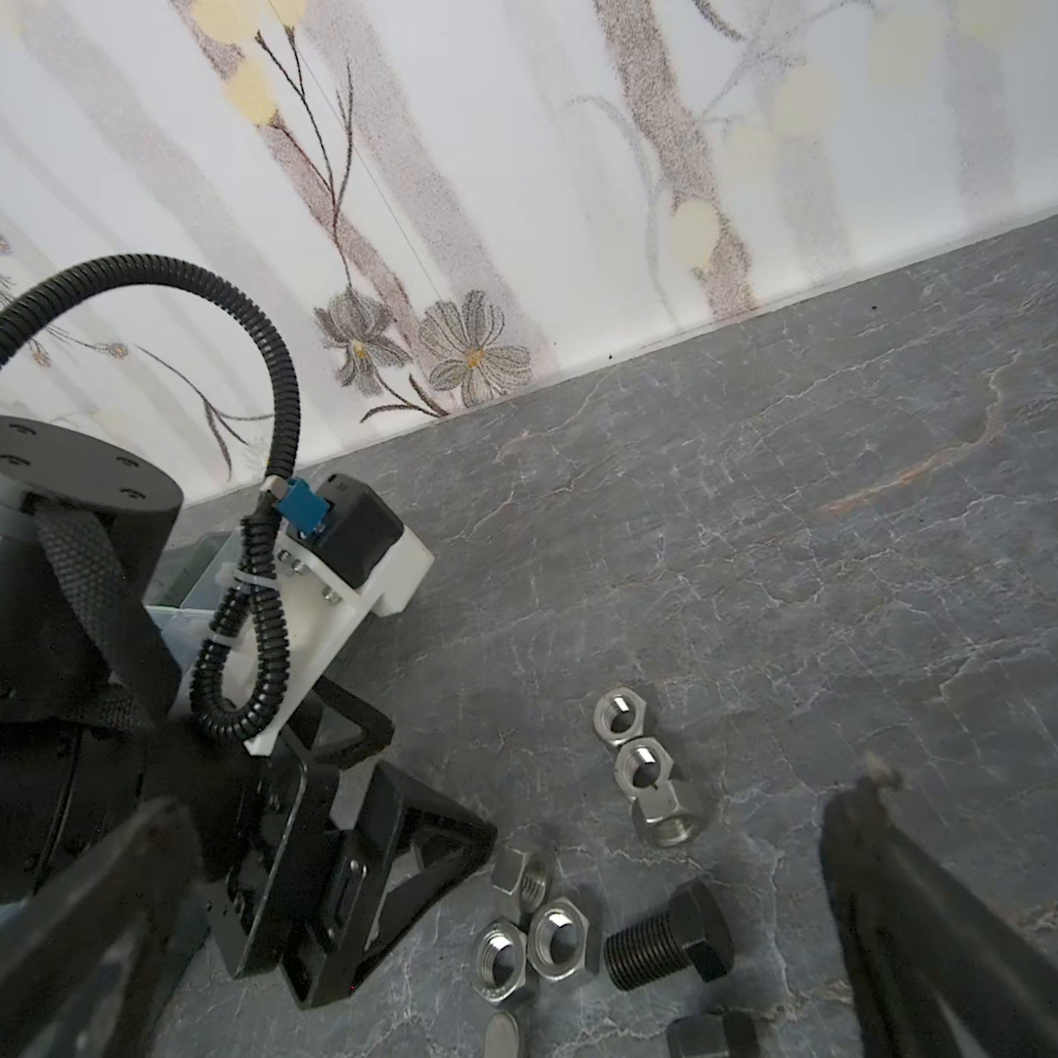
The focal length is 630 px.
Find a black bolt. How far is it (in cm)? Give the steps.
Location: (678, 938)
Endpoints: (610, 977), (724, 919)
Size in the image = √((724 − 610)² + (977 − 919)²) = 128 px
Actual size ≈ 4.4 cm
Distance = focal length × actual size ÷ size in the image = 630 × 4.4 ÷ 128 = 21.7 cm
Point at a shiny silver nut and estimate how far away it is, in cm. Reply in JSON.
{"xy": [566, 938], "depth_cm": 24.5}
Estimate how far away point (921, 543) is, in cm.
27.5
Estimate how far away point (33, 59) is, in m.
0.46
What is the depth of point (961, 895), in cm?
7.0
